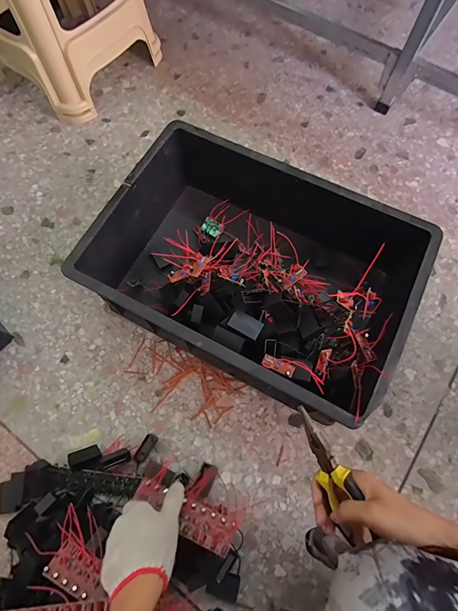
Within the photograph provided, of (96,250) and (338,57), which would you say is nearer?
(96,250)

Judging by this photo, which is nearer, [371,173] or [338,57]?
[371,173]

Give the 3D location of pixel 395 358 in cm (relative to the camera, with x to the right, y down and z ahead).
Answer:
(23.5, 7.5, 46.5)

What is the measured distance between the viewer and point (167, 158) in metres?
0.624

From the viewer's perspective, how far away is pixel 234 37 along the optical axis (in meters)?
0.963

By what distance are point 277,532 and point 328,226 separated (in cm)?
55.1

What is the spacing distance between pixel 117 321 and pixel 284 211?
410mm

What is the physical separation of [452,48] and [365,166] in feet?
1.634

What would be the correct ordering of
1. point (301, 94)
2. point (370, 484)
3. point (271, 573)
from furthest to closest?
point (301, 94) → point (271, 573) → point (370, 484)

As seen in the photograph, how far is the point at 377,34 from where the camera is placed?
962 millimetres

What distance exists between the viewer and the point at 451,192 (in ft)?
2.520

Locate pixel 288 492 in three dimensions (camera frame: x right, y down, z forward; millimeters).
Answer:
(102, 319, 566)

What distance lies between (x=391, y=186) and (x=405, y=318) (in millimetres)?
447

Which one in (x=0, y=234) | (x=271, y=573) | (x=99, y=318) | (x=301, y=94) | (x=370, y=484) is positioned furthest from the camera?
(x=301, y=94)

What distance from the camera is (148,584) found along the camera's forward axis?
13.76 inches

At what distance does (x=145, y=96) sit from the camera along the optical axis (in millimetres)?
889

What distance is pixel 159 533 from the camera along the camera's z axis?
39.5 cm

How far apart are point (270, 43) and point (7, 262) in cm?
94.1

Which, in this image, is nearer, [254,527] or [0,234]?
[254,527]

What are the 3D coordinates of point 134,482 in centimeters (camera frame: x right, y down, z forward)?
(-15.6, 29.3, 54.5)

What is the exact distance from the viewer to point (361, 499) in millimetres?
361

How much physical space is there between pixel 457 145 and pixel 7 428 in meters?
1.182

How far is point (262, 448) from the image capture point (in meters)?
0.588
